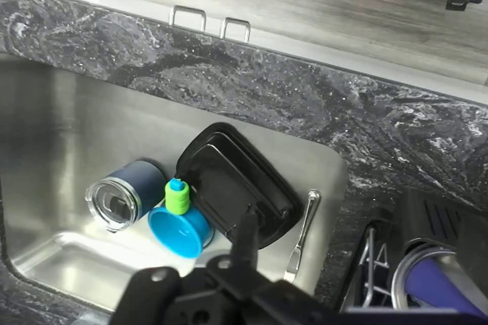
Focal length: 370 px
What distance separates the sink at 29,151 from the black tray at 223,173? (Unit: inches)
Roughly 14.0 in.

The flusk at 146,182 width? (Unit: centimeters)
Roughly 8.3 cm.

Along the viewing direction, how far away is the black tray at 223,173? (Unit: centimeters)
Roughly 57.1 cm.

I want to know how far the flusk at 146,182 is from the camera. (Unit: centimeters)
Roughly 60.9 cm.

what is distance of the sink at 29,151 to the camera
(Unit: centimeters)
Roughly 64.0 cm.

